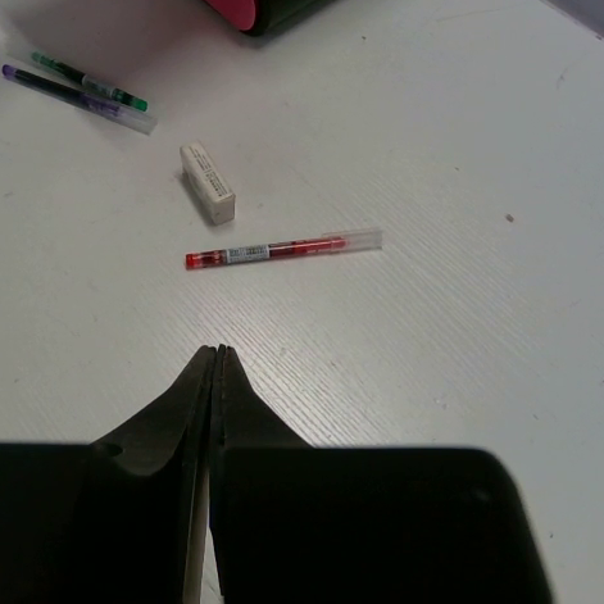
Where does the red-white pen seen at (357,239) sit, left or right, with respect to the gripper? Right.
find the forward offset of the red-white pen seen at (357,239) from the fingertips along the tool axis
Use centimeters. 18.2 centimeters.
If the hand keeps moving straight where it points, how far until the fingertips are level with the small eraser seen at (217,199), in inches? 7.4 inches.
